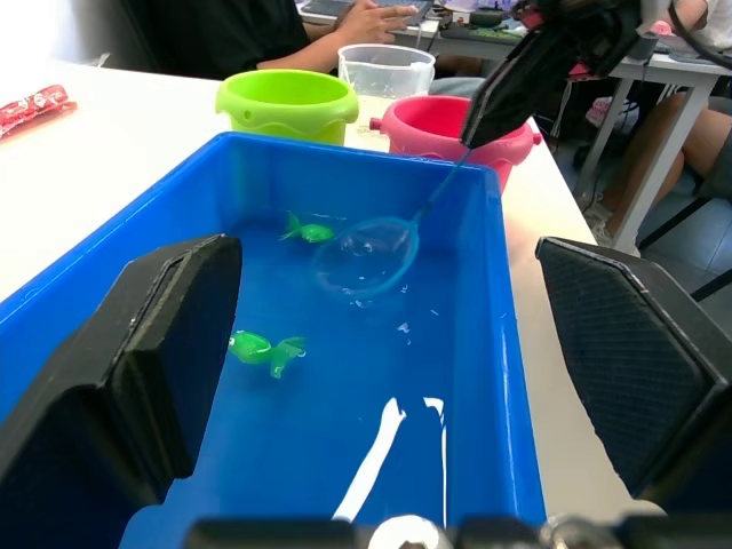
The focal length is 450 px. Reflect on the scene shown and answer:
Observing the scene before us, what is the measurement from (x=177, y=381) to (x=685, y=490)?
7.2 cm

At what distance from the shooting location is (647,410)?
0.211ft

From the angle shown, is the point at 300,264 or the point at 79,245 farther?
the point at 300,264

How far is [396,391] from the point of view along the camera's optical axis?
22.5 centimetres

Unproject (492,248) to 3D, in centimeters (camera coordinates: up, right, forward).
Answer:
(1.2, 6.2, 21.9)

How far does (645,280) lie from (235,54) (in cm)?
94.3

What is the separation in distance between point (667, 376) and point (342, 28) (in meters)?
0.985

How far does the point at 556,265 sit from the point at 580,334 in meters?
0.016

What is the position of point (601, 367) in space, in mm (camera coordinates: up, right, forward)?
(-16, 40, 76)

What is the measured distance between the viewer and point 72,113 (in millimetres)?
564

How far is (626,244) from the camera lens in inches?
51.39

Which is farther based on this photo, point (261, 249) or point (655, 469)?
point (261, 249)

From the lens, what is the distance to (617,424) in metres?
0.071

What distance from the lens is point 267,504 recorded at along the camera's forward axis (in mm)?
179

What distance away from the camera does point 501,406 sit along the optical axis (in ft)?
0.485

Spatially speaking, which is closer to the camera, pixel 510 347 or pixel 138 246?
pixel 510 347

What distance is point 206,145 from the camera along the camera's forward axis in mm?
295
